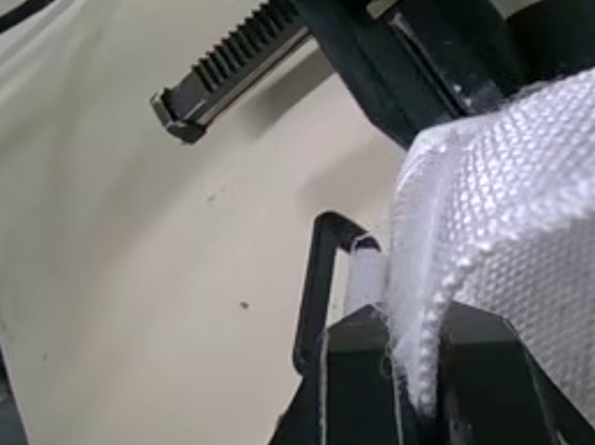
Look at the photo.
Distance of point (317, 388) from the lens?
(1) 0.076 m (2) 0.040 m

1

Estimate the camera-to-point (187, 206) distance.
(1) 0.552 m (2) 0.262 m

2

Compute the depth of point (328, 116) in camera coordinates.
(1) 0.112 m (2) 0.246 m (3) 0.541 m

2

